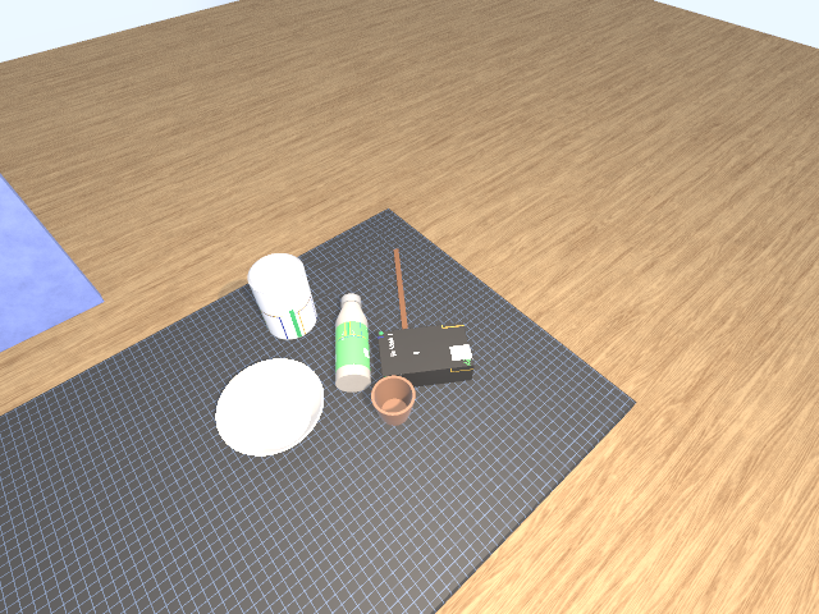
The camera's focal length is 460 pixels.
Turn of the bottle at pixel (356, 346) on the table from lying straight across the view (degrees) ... 84
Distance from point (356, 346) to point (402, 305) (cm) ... 12.3
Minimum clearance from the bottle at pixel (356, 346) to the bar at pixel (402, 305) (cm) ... 5.1
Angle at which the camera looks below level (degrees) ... 51
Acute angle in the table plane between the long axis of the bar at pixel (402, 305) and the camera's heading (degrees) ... 5
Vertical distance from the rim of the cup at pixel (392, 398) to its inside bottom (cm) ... 4.2
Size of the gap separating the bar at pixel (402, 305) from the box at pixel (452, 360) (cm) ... 1.8
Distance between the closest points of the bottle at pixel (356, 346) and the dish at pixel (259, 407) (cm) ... 1.9
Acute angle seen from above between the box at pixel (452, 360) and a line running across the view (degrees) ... 8
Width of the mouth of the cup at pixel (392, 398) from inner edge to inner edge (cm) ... 4.7
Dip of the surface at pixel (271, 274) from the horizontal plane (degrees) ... 0
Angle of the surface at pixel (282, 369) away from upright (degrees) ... 28
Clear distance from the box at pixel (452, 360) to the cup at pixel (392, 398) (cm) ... 0.5
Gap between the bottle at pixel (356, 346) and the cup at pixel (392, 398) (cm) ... 2.0
